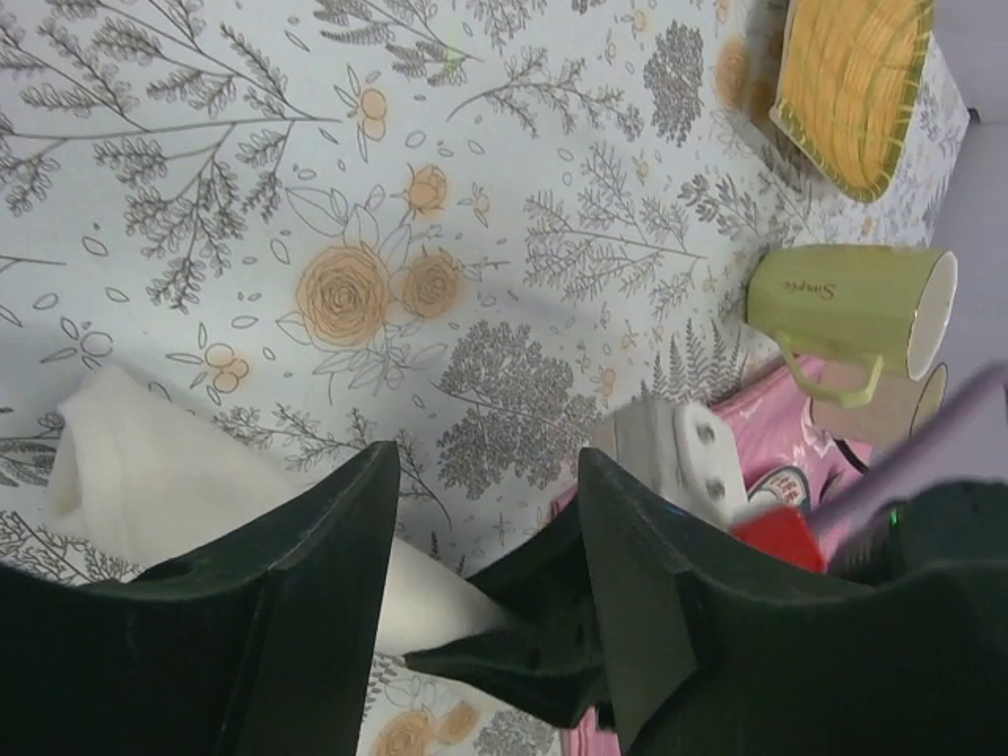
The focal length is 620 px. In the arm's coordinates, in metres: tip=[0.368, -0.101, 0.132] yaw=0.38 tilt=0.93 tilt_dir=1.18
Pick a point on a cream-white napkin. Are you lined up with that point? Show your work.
Cream-white napkin: pixel (148, 481)
Going straight down, the gripper lands at: (282, 373)
Offset right in the picture ≈ -0.057 m
Offset up in the picture ≈ -0.015 m
Picture right, in the arm's axes = (cos(yaw), sin(yaw)) = (cos(0.38), sin(0.38)) = (0.929, 0.371)
Picture up, in the arm's axes = (-sin(yaw), cos(yaw)) = (-0.371, 0.929)
Move = offset right * picture right + offset up * picture up = -0.057 * (0.929, 0.371) + (-0.015) * (-0.371, 0.929) = (-0.047, -0.035) m
Target = tip + move = (0.368, -0.101) + (-0.047, -0.035) = (0.321, -0.136) m
Length of the move = sqrt((-0.047)^2 + (-0.035)^2) = 0.059 m
Lined up (within 0.02 m)? 0.059 >= 0.02, so no
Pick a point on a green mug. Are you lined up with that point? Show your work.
Green mug: pixel (870, 307)
Going straight down, the gripper lands at: (282, 373)
Offset right in the picture ≈ 0.329 m
Offset up in the picture ≈ 0.004 m
Picture right, in the arm's axes = (cos(yaw), sin(yaw)) = (cos(0.38), sin(0.38)) = (0.929, 0.371)
Picture up, in the arm's axes = (-sin(yaw), cos(yaw)) = (-0.371, 0.929)
Move = offset right * picture right + offset up * picture up = 0.329 * (0.929, 0.371) + 0.004 * (-0.371, 0.929) = (0.304, 0.126) m
Target = tip + move = (0.368, -0.101) + (0.304, 0.126) = (0.672, 0.025) m
Length of the move = sqrt(0.304^2 + 0.126^2) = 0.329 m
Lined up (within 0.02 m)? 0.329 >= 0.02, so no
